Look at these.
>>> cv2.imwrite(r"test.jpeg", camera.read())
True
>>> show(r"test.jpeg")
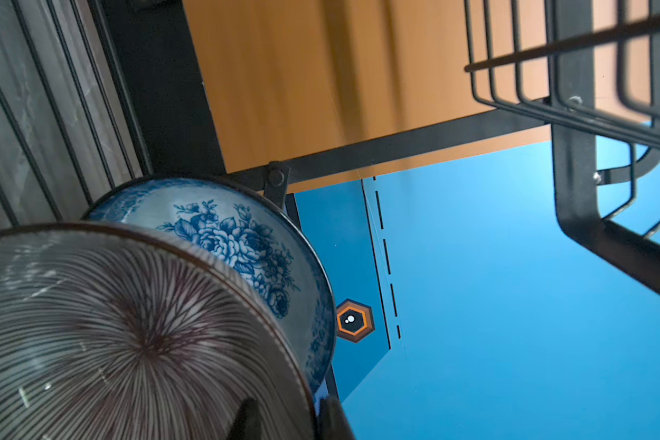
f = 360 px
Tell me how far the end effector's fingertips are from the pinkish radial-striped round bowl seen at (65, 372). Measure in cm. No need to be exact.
8
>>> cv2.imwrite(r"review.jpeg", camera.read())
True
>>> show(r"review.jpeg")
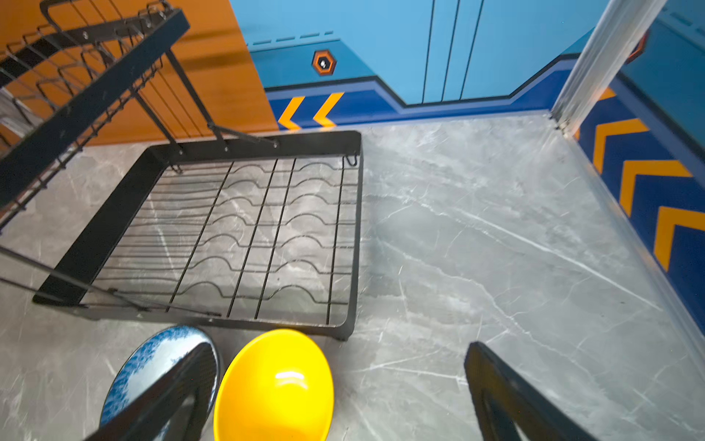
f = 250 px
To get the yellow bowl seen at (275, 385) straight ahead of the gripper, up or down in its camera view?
down
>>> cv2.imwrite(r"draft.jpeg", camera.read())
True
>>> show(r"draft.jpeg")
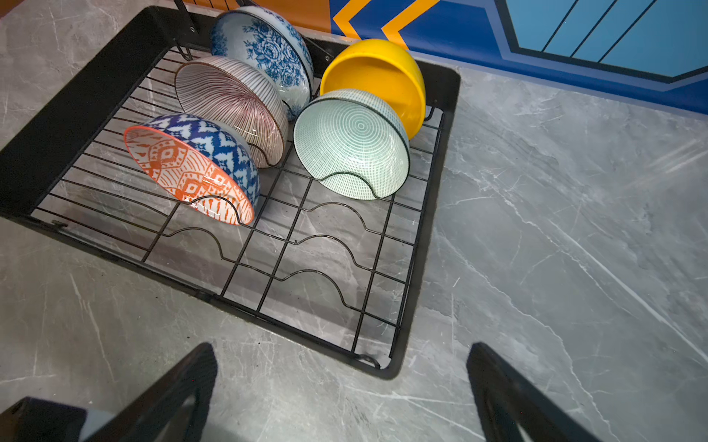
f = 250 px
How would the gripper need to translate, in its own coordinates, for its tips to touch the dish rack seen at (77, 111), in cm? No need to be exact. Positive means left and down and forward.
31, -6, 25
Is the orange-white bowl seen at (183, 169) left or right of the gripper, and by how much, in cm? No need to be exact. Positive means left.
17
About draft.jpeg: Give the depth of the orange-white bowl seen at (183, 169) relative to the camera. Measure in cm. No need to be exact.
26
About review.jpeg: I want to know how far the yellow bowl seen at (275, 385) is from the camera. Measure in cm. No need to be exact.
26
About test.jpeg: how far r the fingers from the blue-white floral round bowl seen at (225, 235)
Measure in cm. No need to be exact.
11
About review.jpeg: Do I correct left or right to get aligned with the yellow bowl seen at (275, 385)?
left
